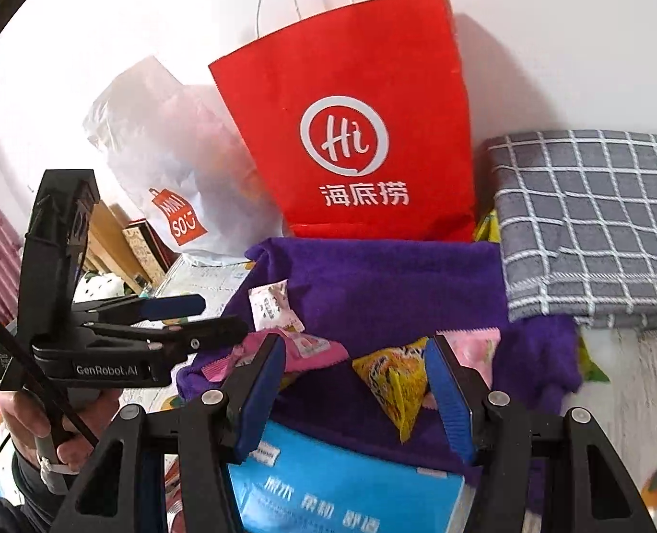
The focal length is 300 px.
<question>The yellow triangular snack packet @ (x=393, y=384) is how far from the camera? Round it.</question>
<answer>18 cm</answer>
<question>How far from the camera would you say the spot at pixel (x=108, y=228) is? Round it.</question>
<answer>74 cm</answer>
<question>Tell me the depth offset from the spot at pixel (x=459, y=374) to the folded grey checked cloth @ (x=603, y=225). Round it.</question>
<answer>11 cm</answer>
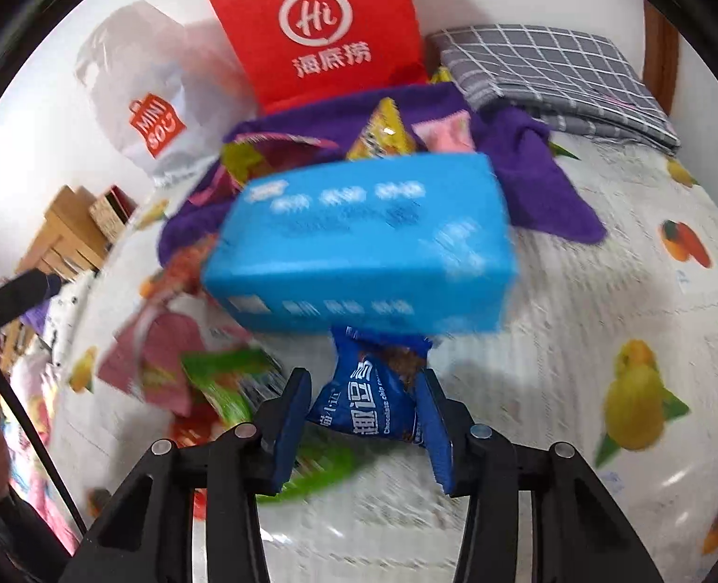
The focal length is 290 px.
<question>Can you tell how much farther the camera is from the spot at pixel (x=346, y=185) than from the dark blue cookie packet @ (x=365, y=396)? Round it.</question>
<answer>3 cm</answer>
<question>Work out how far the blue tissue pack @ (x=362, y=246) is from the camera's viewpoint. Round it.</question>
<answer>12 cm</answer>
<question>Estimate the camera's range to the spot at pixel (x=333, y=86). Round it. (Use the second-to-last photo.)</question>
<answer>22 cm</answer>
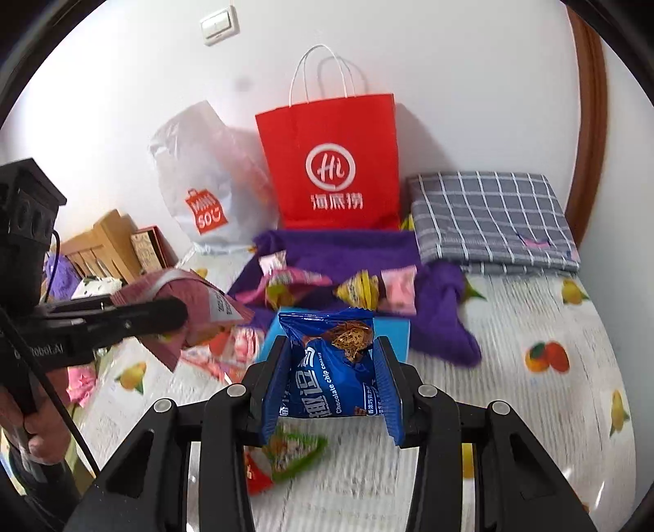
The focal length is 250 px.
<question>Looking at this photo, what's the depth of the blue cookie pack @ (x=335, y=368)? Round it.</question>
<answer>11 cm</answer>
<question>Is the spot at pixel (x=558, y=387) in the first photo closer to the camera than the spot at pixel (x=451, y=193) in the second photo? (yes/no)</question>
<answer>no</answer>
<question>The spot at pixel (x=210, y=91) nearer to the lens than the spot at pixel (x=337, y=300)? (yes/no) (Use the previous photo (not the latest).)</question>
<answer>no</answer>
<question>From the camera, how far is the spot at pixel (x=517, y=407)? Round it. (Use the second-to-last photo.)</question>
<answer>12 cm</answer>
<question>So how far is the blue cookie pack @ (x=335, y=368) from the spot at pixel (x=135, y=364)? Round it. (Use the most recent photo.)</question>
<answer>42 cm</answer>
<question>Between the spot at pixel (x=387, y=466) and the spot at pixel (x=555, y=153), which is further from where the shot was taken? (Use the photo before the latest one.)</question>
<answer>the spot at pixel (x=555, y=153)</answer>
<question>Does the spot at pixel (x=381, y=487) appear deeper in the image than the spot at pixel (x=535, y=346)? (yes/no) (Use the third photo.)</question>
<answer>no</answer>
